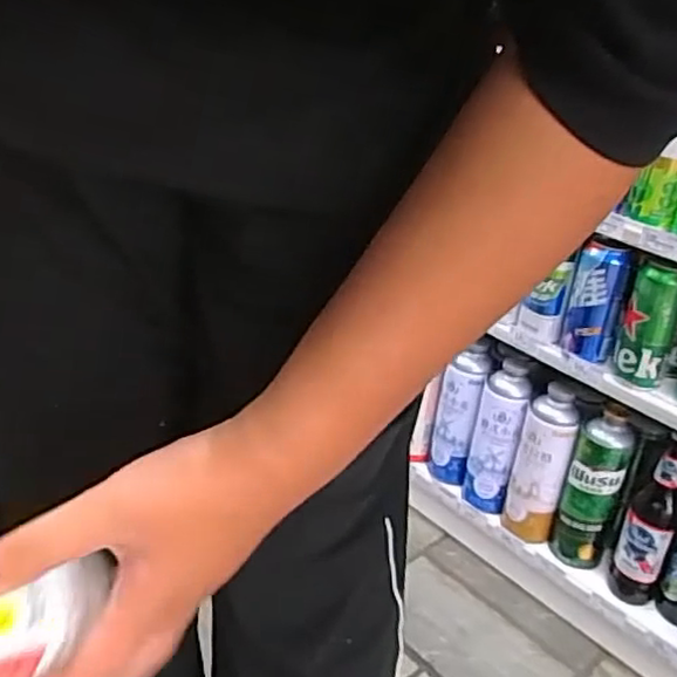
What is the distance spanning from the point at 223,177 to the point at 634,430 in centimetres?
83.7

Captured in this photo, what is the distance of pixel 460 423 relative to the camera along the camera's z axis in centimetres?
117.9

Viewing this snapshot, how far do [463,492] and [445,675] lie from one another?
0.875ft

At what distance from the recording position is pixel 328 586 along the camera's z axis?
519mm

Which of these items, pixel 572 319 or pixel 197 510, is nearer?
pixel 197 510

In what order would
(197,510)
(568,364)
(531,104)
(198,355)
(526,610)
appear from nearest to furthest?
(531,104), (197,510), (198,355), (568,364), (526,610)

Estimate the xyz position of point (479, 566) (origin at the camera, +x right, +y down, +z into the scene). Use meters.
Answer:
(0.231, 0.366, 1.215)

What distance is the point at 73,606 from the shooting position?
377 millimetres

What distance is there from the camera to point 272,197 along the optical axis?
407 mm

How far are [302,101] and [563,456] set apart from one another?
80.1 centimetres

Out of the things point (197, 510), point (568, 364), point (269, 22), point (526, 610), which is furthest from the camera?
point (526, 610)

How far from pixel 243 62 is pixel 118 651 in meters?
0.29

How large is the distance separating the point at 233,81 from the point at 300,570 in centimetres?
32.1

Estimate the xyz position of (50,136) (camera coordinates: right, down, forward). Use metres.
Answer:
(-0.155, -0.111, 0.420)

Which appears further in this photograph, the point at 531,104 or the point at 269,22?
the point at 269,22

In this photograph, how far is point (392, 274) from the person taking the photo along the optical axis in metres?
0.33

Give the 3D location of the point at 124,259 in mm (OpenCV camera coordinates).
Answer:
(-123, -47, 448)

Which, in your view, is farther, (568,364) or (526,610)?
(526,610)

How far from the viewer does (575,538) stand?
105.4 cm

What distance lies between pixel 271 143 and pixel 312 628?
32.3cm

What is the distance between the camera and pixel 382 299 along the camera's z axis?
325 millimetres

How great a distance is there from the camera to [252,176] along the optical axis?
0.41m

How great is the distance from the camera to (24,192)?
17.00 inches
